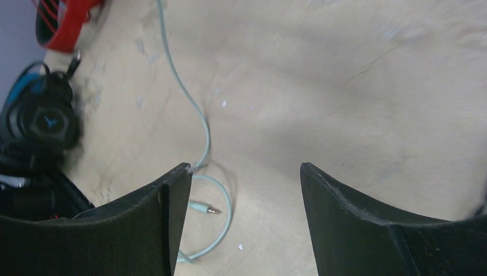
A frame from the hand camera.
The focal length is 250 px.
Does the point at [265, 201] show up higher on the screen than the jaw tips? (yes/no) no
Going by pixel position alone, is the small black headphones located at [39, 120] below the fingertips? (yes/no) no
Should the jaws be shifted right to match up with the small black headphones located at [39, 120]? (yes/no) no
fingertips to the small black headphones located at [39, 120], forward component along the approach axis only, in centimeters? 17.7
